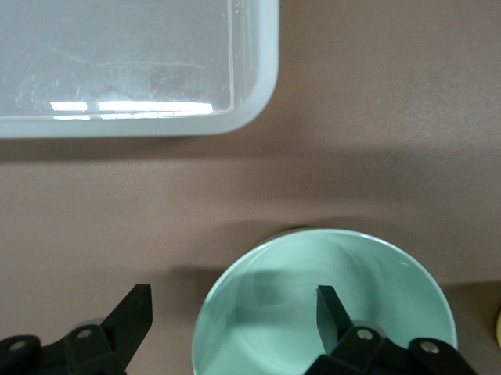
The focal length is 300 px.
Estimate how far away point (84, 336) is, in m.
0.105
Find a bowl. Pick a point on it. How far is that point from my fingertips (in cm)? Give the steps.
Where the fingertips would meet: pixel (233, 305), depth ≈ 16.4 cm
Bowl: pixel (273, 327), depth ≈ 17.7 cm
Forward = object depth - fingertip depth = 17.7 - 16.4 = 1.3 cm
Right of the fingertips ≈ 2.2 cm
Down from the fingertips ≈ 1.8 cm
Total distance = √(forward² + right² + down²) = √(1.3² + 2.2² + 1.8²) = 3.1 cm
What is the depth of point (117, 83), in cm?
16.1
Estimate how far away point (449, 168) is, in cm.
16.7
